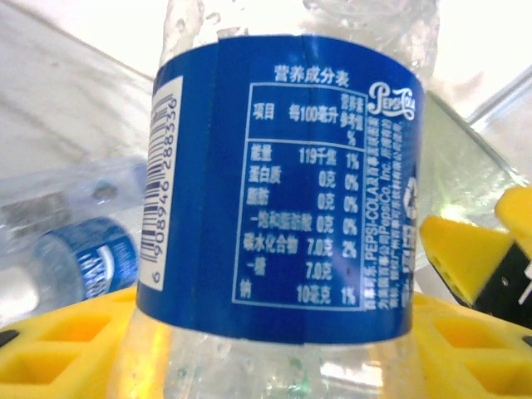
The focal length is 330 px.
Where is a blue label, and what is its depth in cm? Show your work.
Pixel: (285, 136)
Edges: (272, 341), (290, 36)
Size in the image = √((290 − 272)² + (341 − 36)²) = 306 px
Actual size ≈ 5.2 cm
Depth = focal length × actual size / size in the image = 330 × 5.2 / 306 = 5.6 cm
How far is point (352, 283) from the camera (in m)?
0.06
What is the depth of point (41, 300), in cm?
20.7
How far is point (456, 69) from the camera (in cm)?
68.2
